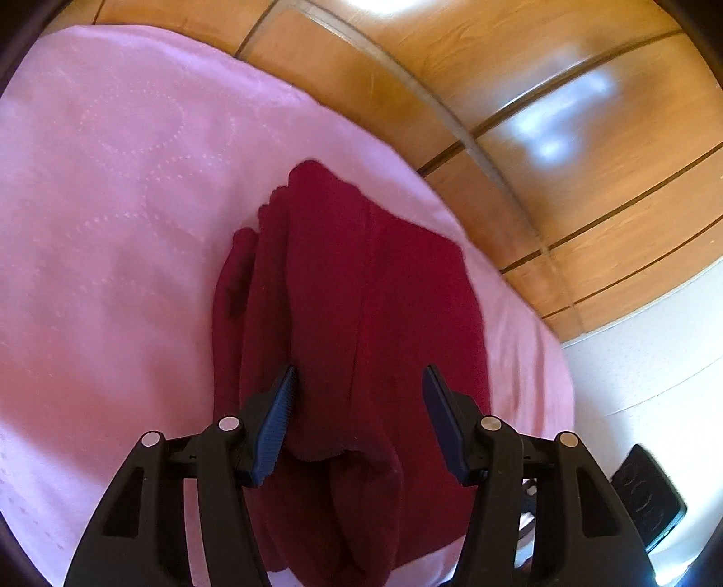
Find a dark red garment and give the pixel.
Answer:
(353, 289)

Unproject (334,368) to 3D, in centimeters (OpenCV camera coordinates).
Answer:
(-1.1, 2.9, 11.6)

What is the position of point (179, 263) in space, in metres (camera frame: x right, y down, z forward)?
(-0.110, -0.022, 0.143)

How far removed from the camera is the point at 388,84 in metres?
0.335

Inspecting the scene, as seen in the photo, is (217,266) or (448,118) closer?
(217,266)

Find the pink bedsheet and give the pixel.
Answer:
(113, 203)

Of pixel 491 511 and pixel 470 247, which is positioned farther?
pixel 470 247

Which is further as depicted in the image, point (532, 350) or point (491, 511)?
point (532, 350)

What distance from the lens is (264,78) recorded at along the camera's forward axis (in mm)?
281

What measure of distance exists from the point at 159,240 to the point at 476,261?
0.521m

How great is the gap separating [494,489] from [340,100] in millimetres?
483

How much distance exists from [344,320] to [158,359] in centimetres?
10.1

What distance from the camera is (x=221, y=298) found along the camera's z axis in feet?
0.497

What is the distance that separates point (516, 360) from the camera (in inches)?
18.28

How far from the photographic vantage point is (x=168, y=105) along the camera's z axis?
16.5cm

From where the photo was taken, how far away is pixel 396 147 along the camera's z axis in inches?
17.03

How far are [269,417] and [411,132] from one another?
47.0cm

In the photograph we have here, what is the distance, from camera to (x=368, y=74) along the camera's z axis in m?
0.322

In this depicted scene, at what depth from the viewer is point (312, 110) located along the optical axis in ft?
1.046
